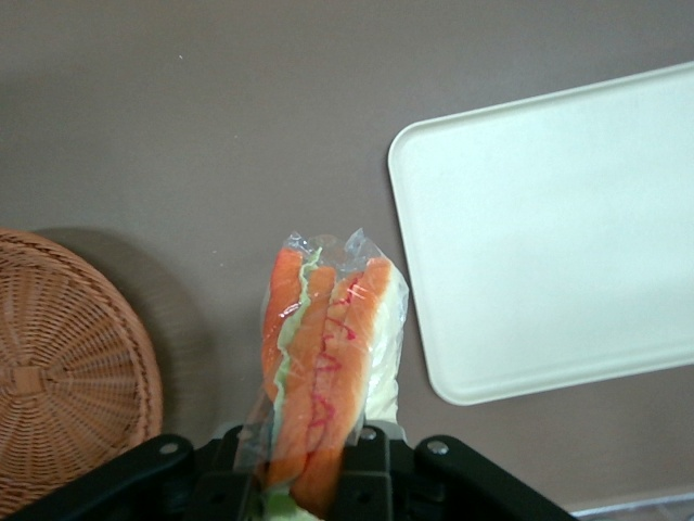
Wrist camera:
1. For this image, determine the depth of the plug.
plug not visible
2. What's nearer the camera in this picture, the point at x=278, y=17 or the sandwich?
the sandwich
3. is the point at x=330, y=148 further away than 20cm from cam
Answer yes or no.
yes
